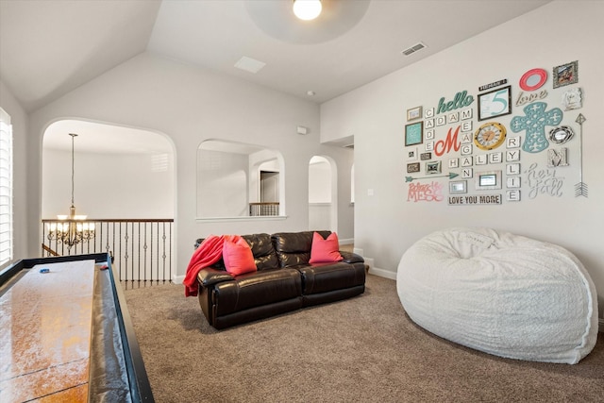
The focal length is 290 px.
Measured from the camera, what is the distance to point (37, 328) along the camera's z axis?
1.00 m

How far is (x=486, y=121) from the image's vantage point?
3.59 m

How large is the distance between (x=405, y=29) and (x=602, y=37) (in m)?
1.88

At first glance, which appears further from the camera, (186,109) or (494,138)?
(186,109)

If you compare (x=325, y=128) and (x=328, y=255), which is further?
(x=325, y=128)

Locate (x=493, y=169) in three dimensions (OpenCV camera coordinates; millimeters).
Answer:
(2347, -394, 3525)

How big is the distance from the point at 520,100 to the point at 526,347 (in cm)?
269

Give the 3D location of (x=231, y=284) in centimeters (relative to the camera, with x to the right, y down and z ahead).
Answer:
(-67, 79, 272)

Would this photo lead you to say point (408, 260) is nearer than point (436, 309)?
No

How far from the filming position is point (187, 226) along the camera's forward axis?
4465 millimetres

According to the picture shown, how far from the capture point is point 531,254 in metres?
2.29

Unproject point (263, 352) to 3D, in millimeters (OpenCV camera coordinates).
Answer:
(-305, 1203, 2287)

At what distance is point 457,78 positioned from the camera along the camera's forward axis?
3.87m

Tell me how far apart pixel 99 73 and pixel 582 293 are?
5398mm

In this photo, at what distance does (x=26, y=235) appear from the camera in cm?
327

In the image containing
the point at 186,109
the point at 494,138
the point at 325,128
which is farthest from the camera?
the point at 325,128

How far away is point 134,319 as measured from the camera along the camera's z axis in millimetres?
2951

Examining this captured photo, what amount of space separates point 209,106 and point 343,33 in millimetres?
2401

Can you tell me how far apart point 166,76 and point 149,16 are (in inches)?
44.9

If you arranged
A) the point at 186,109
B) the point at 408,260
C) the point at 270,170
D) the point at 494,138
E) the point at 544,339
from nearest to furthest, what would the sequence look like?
the point at 544,339, the point at 408,260, the point at 494,138, the point at 186,109, the point at 270,170

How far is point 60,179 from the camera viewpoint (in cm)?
761

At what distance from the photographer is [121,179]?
823cm

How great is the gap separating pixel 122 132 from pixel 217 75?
2647 mm
